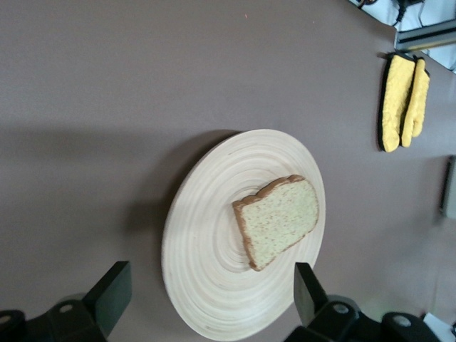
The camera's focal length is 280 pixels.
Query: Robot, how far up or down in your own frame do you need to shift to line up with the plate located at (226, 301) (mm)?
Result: down 139
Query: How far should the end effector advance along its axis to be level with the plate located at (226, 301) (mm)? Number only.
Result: 218
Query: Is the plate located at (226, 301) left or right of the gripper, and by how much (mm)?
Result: right 5
